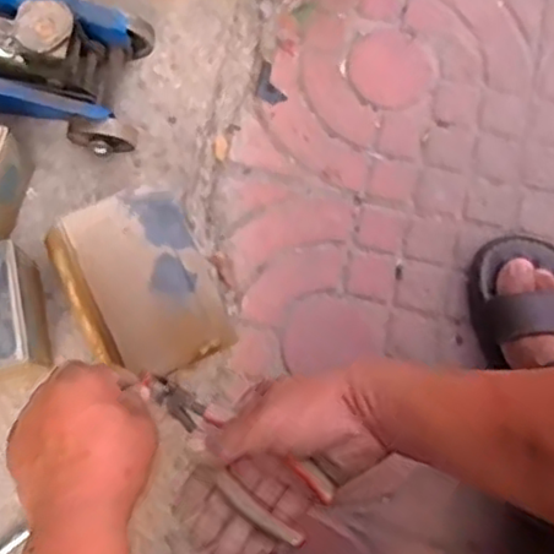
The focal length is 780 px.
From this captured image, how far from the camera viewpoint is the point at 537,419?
0.410m

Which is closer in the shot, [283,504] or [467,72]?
[283,504]

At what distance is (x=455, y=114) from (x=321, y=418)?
419 mm

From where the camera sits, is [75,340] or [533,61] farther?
[533,61]

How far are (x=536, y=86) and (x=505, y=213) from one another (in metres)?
0.143

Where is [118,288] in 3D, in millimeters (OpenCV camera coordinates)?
(-126, 9, 607)

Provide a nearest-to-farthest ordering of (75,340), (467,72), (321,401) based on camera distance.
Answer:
(321,401) → (75,340) → (467,72)

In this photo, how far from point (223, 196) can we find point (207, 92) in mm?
106

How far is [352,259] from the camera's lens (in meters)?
0.761

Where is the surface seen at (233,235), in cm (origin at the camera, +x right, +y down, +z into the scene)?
(-4.4, -4.2, 76.6)

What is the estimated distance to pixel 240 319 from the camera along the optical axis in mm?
742

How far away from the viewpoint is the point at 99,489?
1.435 ft

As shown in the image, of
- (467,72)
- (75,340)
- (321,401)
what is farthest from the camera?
(467,72)

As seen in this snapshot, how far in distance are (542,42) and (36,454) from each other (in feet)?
2.163

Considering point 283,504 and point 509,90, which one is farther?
point 509,90

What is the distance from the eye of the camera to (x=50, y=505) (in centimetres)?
43.3

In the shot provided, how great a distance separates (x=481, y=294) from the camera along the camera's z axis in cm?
75.2

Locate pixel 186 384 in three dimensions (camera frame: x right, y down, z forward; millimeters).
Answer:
(-84, 97, 718)

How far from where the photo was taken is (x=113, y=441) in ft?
1.508

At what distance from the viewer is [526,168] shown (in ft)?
2.613

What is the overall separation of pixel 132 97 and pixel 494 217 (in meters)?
0.379

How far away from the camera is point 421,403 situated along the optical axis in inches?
18.73

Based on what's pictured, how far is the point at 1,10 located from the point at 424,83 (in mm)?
426
